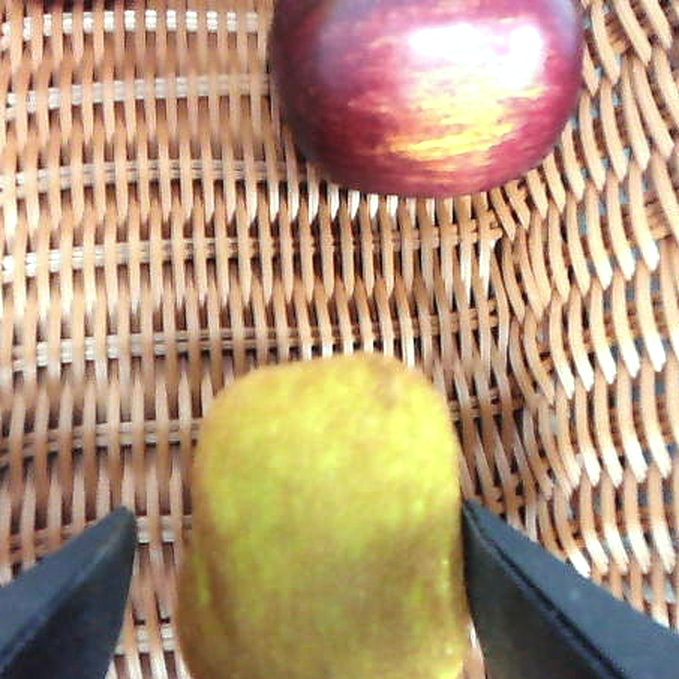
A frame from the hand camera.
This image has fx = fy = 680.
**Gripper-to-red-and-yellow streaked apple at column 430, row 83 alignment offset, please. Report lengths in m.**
0.024 to the right and 0.075 up

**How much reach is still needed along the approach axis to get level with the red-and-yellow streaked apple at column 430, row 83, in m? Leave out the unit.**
0.035

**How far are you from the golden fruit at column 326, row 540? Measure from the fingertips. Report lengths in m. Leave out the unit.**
0.014

